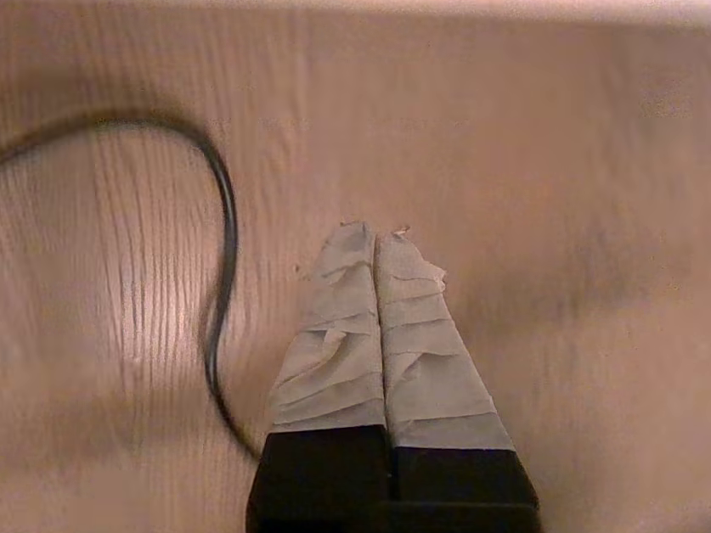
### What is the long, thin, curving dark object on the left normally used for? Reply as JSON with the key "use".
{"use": "carrying electrical power or data"}

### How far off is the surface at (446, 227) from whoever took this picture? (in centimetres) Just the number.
51.1

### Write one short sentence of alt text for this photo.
A gripper with two tape-wrapped fingers points over a wood-grain surface beside a curving dark cable.

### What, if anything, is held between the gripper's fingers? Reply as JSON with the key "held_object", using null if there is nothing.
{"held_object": null}

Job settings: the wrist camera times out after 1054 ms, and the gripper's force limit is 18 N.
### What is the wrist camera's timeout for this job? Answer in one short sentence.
The wrist camera's timeout is 1054 ms.

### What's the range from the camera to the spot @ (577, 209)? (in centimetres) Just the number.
58.7

